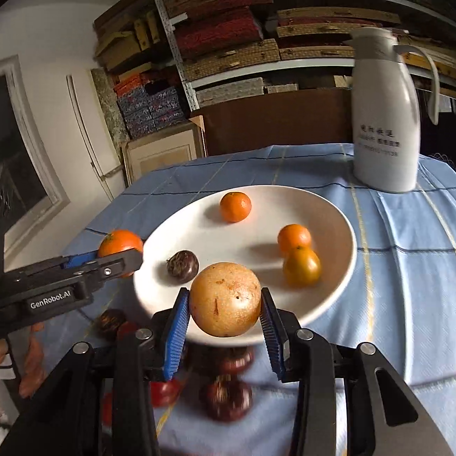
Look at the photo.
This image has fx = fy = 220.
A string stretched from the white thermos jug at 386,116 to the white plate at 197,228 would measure 36.0 centimetres.
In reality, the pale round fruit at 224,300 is 3.8 centimetres wide.
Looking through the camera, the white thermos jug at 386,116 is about 22.7 centimetres away.
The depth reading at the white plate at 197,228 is 32.7 centimetres.
